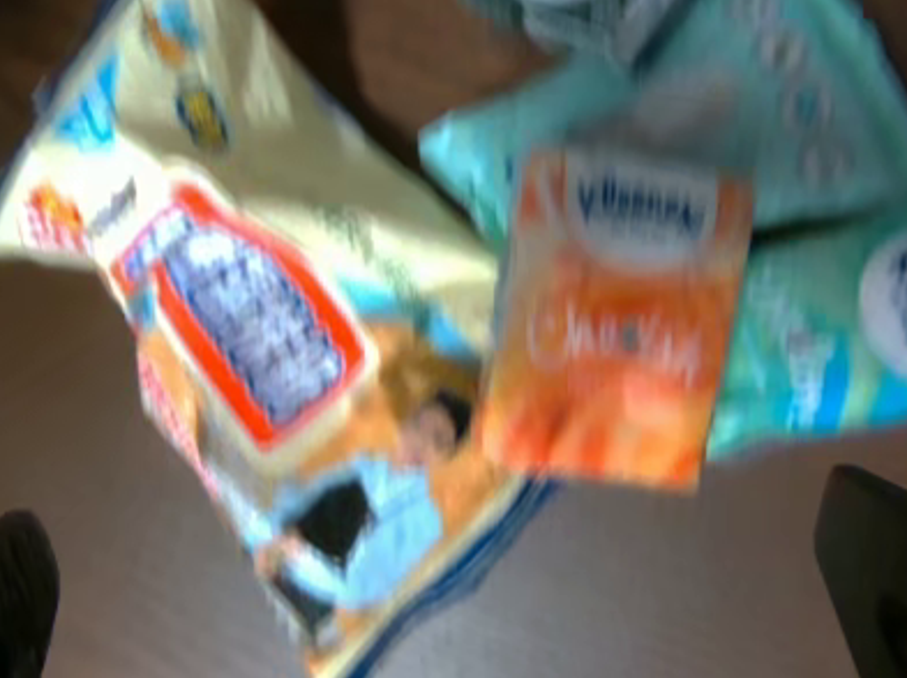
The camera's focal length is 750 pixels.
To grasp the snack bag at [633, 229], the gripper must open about 5.2 cm.
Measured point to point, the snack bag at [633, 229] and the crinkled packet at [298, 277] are 9.8 cm apart.
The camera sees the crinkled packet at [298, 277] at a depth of 21.8 cm.
